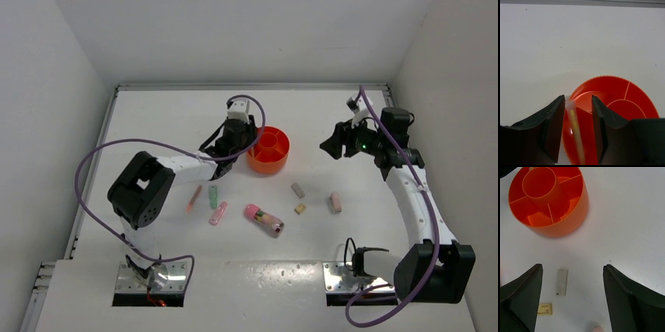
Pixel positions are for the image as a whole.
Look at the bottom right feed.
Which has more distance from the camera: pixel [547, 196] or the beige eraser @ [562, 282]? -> the beige eraser @ [562, 282]
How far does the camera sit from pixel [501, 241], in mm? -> 417 mm
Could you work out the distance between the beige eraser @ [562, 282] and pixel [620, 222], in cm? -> 17.4 cm
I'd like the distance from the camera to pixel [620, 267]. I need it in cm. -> 35.2 cm
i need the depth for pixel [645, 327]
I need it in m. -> 0.065 m
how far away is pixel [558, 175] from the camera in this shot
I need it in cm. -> 36.4 cm
